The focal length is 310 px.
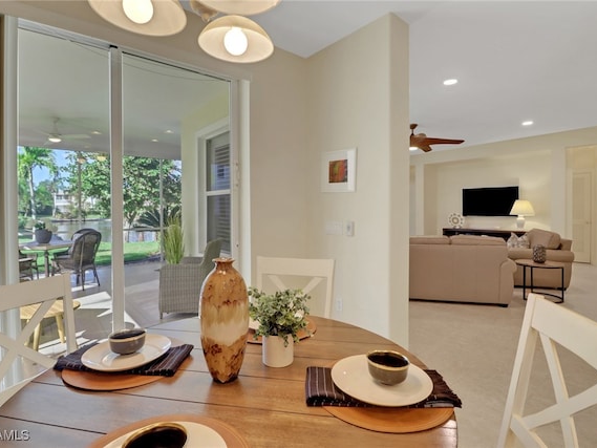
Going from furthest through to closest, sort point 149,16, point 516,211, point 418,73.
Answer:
1. point 516,211
2. point 418,73
3. point 149,16

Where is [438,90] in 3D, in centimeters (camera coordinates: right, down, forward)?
(170, -163, 388)

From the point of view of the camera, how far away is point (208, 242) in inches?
106

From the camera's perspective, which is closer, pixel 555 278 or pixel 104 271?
pixel 104 271

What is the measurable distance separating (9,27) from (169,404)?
2.19 m

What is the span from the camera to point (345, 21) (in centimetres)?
236

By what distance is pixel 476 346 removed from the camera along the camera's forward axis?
9.14 feet

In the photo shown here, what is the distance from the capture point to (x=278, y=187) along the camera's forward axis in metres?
2.82

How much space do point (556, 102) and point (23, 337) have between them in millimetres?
5932

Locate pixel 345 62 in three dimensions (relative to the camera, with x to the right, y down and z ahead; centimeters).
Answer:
(39, -133, 259)

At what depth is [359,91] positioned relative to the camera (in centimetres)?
248

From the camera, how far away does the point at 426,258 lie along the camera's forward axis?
414cm

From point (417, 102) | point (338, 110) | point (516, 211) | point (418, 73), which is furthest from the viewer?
point (516, 211)

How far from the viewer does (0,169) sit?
1673mm

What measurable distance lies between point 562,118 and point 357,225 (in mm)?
4868

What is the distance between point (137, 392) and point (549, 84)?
16.1ft

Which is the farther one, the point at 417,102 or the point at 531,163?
the point at 531,163

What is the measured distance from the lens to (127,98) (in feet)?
7.04

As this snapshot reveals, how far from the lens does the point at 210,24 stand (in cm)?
120

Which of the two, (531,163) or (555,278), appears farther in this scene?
(531,163)

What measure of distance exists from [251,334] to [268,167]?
5.84 ft

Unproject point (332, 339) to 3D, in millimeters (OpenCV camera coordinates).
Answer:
(125, 434, 1185)

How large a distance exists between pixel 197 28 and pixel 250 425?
257 centimetres
